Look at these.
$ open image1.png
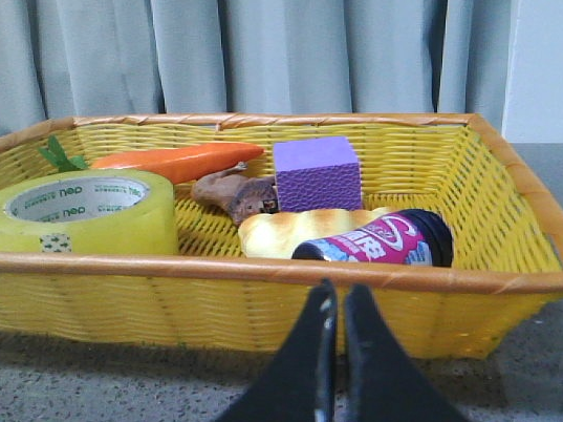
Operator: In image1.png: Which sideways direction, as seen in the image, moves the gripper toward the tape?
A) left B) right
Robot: A
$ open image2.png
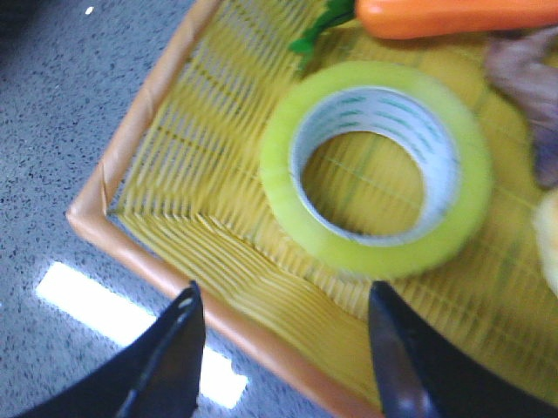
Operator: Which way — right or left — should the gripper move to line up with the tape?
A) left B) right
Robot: B
